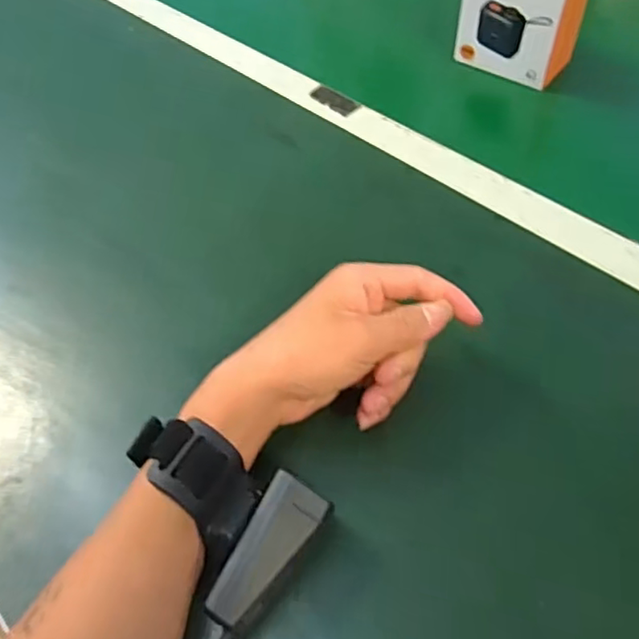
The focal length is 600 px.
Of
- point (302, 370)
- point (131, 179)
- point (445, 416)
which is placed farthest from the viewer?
point (131, 179)

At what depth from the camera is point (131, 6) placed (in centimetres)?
65.5

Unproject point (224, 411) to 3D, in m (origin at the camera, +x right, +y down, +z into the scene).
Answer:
(-0.048, 0.043, 0.315)

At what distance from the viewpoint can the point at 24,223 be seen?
48.0cm

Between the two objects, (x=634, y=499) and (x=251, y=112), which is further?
(x=251, y=112)

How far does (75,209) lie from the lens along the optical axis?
494 mm

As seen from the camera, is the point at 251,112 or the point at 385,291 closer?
the point at 385,291

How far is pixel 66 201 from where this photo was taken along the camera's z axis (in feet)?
1.629

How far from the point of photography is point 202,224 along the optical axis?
495 millimetres

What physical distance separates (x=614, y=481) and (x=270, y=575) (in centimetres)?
19.2

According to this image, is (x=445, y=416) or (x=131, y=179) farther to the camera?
(x=131, y=179)

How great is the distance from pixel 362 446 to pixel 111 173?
1.067ft

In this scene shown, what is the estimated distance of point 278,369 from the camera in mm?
323

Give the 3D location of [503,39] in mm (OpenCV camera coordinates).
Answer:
(177, -269, 535)

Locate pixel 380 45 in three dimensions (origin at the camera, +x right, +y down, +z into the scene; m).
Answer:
(0.102, -0.459, 0.930)

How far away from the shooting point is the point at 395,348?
13.20 inches

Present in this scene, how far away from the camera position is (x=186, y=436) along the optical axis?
305mm

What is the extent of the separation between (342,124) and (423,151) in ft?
0.268

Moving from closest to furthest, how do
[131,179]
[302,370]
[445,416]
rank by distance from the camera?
[302,370] → [445,416] → [131,179]

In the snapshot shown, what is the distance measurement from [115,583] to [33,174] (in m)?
0.367

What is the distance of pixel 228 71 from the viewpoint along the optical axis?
0.576 meters

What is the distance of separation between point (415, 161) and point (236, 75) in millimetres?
217

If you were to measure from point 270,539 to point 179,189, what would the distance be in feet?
1.026
